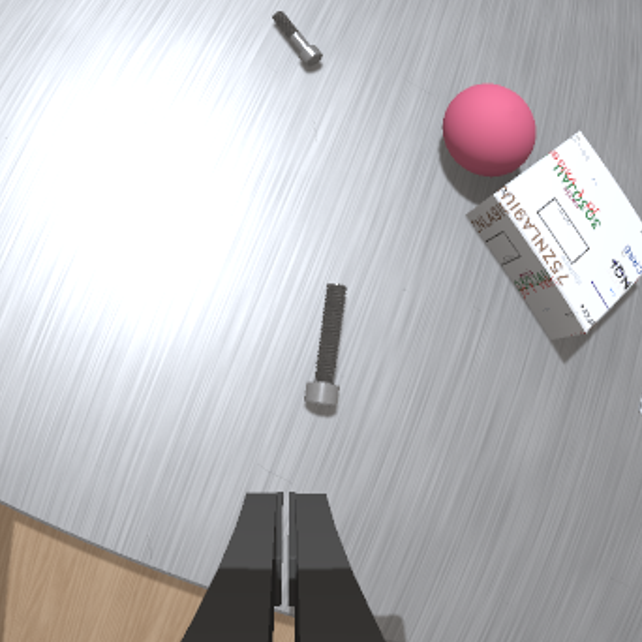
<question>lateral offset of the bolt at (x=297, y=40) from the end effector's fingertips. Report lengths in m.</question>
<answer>0.004 to the right</answer>
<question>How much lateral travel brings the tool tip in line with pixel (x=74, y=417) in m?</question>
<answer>0.081 to the left</answer>
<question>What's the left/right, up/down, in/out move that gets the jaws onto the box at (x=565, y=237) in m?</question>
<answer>0.111 to the right, 0.033 up, 0.131 forward</answer>
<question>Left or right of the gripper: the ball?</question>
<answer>right</answer>
